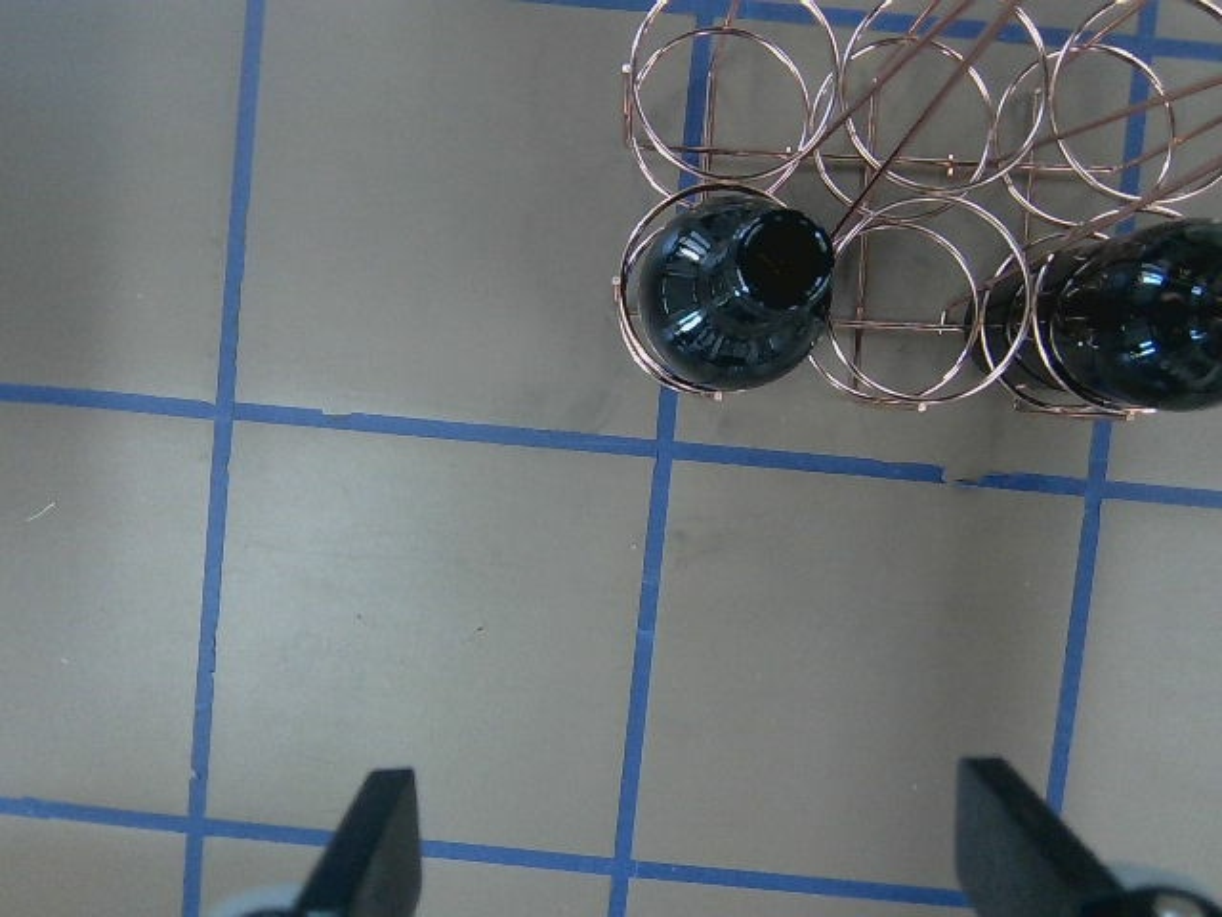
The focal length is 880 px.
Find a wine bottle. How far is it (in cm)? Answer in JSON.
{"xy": [736, 276], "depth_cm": 23.1}
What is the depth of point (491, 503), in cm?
49.0
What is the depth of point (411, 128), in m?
0.48
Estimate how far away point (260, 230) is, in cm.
48.4
